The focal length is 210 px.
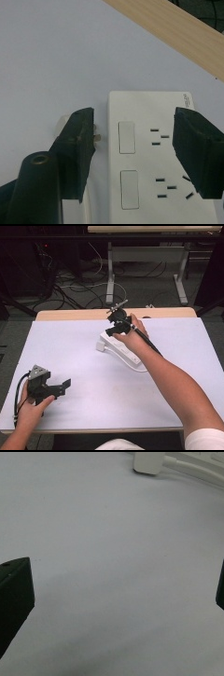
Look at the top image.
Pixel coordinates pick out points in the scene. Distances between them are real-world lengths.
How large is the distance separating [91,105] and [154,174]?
0.098 meters

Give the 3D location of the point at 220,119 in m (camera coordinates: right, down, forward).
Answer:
(0.120, 0.008, 0.224)

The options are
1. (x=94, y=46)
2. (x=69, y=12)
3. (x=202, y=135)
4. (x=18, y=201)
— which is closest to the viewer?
(x=18, y=201)

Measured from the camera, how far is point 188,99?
20.4cm

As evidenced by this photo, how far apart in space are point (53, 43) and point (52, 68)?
3.9 cm

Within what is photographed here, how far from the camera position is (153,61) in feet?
0.828

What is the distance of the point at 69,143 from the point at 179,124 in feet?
0.175

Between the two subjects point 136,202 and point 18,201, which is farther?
point 136,202

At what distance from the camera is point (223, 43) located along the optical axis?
29.9 centimetres

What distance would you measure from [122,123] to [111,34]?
0.136 metres

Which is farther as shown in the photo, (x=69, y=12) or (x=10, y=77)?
(x=69, y=12)

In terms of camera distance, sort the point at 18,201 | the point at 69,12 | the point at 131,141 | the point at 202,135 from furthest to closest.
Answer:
the point at 69,12 → the point at 131,141 → the point at 202,135 → the point at 18,201

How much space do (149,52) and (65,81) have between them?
111mm

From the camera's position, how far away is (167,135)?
0.187m

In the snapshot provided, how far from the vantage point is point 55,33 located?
262 millimetres

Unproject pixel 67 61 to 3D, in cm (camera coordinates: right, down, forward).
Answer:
(-5.3, -6.1, 24.6)

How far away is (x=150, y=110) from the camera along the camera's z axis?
0.646 feet

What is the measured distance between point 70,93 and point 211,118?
0.158 metres

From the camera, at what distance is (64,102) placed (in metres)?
0.223

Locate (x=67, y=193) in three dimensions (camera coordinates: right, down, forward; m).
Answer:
(-0.016, 0.029, 0.075)

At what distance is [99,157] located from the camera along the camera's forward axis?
0.200 meters

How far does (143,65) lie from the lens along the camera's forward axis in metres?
0.249

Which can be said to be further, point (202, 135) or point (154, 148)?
point (154, 148)
